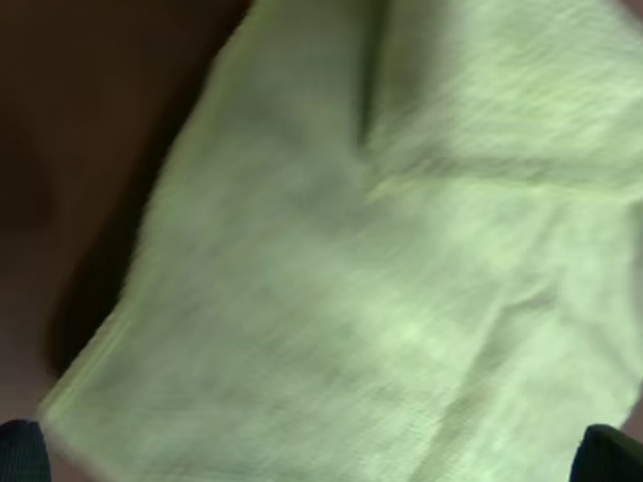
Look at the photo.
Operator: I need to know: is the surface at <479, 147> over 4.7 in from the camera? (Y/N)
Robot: Y
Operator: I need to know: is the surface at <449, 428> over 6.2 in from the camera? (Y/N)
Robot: Y
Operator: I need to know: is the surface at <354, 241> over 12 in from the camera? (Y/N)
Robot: N
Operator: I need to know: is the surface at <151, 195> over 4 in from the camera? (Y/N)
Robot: Y
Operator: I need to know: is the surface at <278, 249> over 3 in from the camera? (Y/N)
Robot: Y
